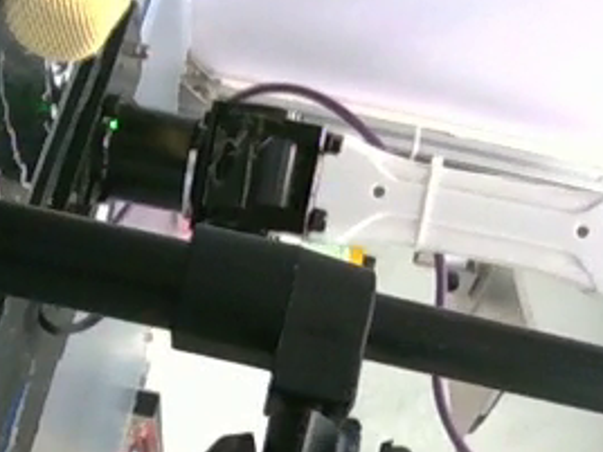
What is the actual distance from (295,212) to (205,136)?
7.6cm

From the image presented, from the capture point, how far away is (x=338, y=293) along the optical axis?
14.4 cm

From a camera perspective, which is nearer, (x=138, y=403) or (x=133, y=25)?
(x=133, y=25)

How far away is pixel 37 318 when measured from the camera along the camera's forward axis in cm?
50.8

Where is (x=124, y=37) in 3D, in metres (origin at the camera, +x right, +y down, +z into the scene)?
(-0.113, -0.120, 0.591)

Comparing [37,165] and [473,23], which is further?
[473,23]

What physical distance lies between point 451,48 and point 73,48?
522mm

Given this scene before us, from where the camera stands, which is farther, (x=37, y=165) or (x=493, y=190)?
(x=493, y=190)

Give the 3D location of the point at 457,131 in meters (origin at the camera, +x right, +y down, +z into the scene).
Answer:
(0.158, -0.093, 0.910)

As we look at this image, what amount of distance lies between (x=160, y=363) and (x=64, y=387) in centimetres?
46.3

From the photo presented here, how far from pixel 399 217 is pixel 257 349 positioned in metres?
0.39

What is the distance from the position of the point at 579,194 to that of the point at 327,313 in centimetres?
41.3

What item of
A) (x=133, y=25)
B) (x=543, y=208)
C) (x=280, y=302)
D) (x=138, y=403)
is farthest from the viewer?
(x=138, y=403)

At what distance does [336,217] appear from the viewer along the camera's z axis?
534mm

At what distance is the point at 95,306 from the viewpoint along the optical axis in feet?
0.48

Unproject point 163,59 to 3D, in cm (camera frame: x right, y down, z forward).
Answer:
(-11.5, -13.6, 76.4)

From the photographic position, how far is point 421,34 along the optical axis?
32.46 inches

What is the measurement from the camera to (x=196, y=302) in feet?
0.47

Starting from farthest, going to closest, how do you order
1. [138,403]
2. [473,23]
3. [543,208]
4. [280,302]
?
[138,403] > [473,23] > [543,208] > [280,302]

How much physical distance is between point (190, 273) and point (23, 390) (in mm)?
393

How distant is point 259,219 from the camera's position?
0.54 meters

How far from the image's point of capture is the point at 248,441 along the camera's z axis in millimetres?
141

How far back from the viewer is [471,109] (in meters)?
0.89
